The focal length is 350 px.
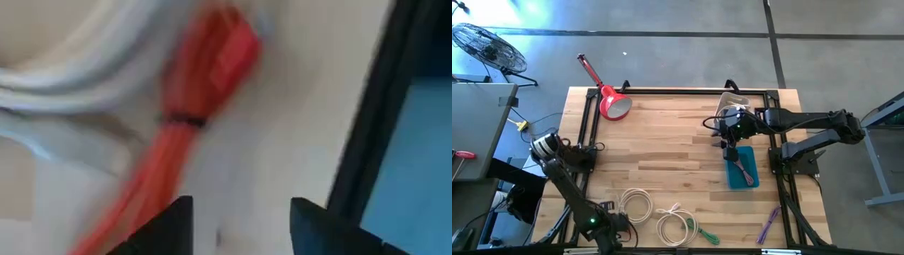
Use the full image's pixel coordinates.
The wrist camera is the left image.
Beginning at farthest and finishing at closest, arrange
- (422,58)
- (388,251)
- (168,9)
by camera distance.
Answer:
(422,58) > (168,9) > (388,251)

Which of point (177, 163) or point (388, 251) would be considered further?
point (177, 163)

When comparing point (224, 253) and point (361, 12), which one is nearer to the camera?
point (361, 12)

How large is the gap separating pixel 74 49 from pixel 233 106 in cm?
7.3

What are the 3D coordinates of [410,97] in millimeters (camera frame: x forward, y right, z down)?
(184, 93, -15)

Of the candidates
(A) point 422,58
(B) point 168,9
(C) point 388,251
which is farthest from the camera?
(A) point 422,58

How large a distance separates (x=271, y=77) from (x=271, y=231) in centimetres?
8.5

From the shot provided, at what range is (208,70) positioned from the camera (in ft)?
0.492

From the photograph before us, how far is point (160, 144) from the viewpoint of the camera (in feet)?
0.503

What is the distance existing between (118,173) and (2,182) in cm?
5.3

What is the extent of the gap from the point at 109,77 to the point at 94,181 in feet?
0.171

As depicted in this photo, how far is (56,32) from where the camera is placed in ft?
0.470

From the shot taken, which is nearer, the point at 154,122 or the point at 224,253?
the point at 154,122

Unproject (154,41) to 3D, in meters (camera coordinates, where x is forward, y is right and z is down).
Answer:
(0.149, -0.030, -0.036)

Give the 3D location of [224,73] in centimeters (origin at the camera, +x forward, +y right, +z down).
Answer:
(15.0, -0.1, -2.2)

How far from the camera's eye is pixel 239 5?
0.155 metres

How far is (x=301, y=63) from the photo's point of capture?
0.168 meters

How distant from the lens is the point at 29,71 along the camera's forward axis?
0.459ft

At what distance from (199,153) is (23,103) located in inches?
3.13

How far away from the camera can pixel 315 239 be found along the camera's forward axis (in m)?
0.080

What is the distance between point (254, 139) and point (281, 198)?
0.038m

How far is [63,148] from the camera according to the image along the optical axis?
15.7 centimetres

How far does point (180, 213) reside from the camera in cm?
8.7
